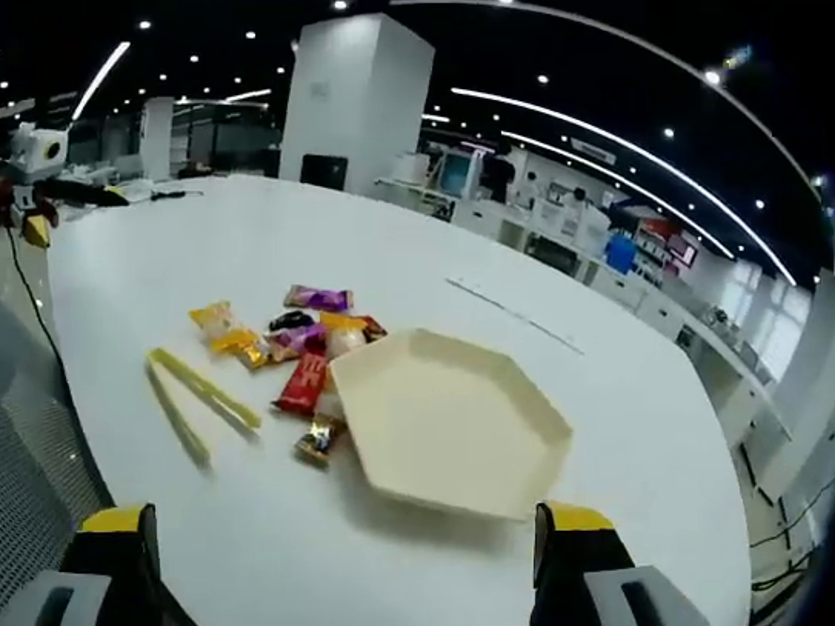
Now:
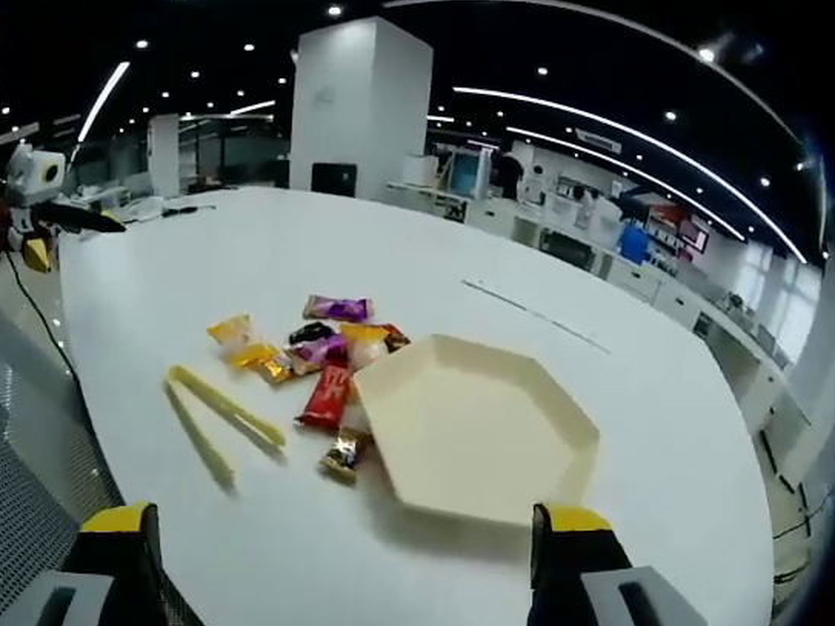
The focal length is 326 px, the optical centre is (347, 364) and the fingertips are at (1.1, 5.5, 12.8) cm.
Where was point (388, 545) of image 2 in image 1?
[360, 530]
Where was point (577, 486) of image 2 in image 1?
[546, 481]
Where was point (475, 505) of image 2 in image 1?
[447, 494]
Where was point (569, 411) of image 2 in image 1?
[542, 408]
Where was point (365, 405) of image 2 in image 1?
[340, 392]
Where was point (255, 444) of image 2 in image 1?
[232, 426]
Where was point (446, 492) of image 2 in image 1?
[418, 479]
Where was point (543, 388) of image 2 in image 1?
[517, 385]
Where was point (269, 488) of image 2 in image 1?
[245, 470]
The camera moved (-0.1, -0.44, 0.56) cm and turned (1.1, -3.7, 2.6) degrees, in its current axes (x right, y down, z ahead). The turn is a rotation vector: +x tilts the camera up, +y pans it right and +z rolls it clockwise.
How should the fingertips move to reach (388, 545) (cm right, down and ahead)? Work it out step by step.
Match in image 1: (360, 530)
Lens distortion: too large to triangulate
Estimated depth ~ 17.6 cm
Right of the camera ~ 2.5 cm
Down from the camera ~ 11.0 cm
From the fingertips = (right, down, depth) - fingertips = (2.5, 11.0, 17.6) - (1.1, 5.5, 12.8) = (1.4, 5.5, 4.8) cm
Is that point where the fingertips would close? no
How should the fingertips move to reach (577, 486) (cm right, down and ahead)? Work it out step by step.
Match in image 1: (546, 481)
Lens distortion: too large to triangulate
Estimated depth ~ 18.1 cm
Right of the camera ~ 16.8 cm
Down from the camera ~ 8.9 cm
From the fingertips = (right, down, depth) - fingertips = (16.8, 8.9, 18.1) - (1.1, 5.5, 12.8) = (15.7, 3.4, 5.3) cm
Is that point where the fingertips would close? no
